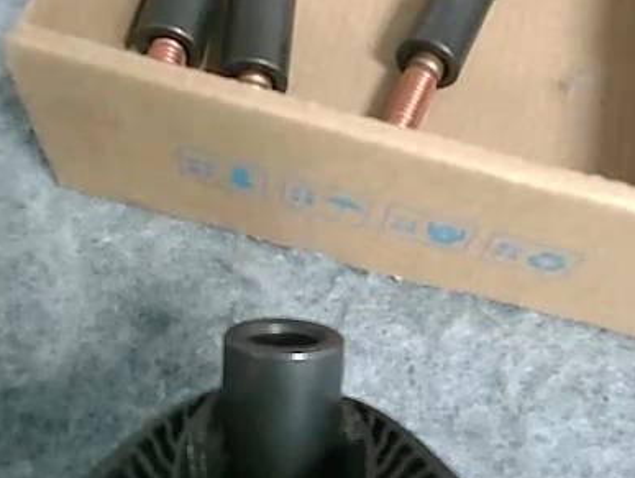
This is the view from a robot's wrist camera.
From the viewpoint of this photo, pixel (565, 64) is 21.4 cm away.
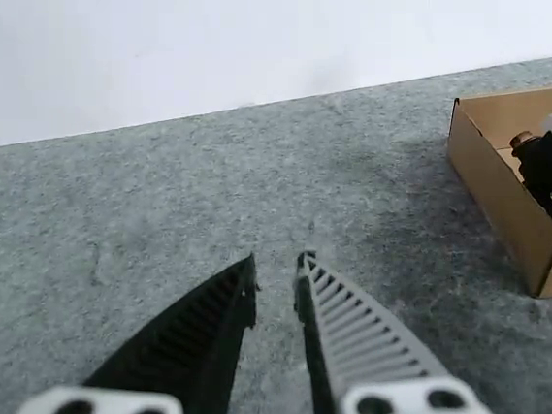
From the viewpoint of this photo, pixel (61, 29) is 38.6 cm away.
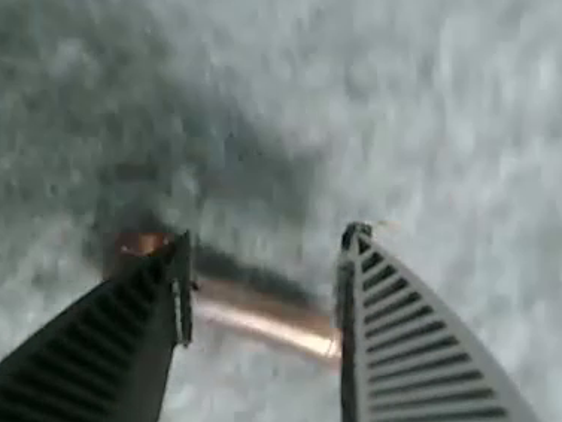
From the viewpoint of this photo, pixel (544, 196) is 14.9 cm away.
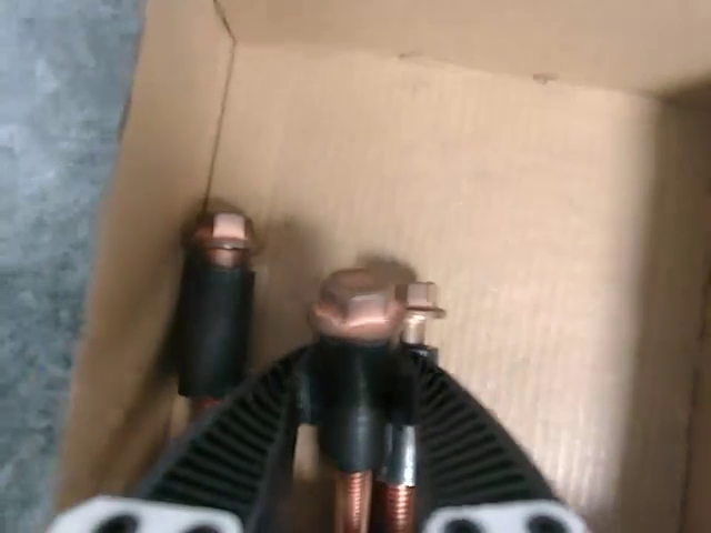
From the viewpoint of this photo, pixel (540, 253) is 14.6 cm away.
